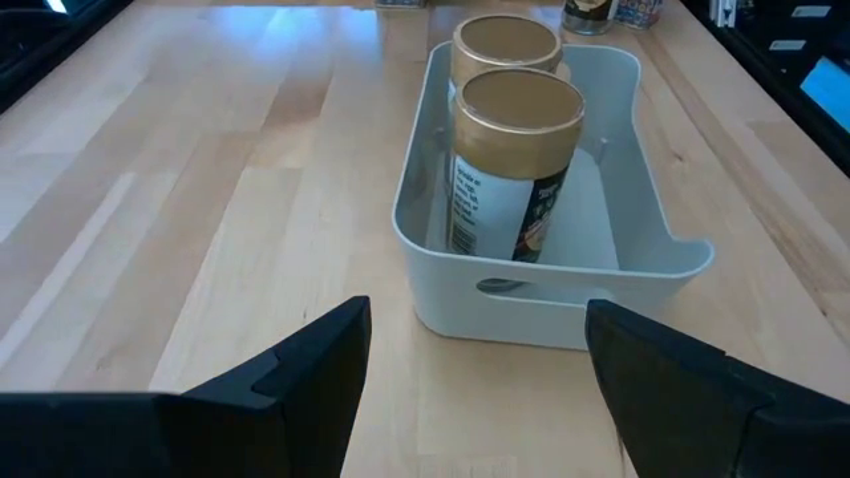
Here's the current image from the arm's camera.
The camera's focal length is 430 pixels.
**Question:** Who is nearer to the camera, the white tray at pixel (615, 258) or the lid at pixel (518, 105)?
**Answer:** The lid.

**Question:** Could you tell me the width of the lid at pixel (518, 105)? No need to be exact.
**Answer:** 2 inches.

